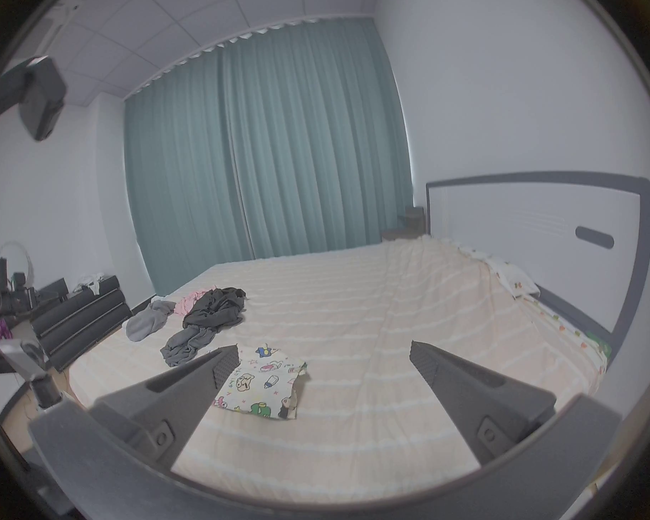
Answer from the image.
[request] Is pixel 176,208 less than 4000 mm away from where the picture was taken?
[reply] yes
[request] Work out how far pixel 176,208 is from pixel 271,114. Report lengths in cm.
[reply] Looks like 143.2 cm.
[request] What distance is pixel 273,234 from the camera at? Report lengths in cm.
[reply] 179.4 cm or so.
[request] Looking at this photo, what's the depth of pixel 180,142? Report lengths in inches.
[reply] Roughly 56.4 in.
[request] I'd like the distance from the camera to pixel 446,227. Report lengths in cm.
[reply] I'd estimate 114.7 cm.
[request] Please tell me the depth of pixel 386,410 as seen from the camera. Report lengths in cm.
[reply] Pixel 386,410 sits about 29.6 cm away.
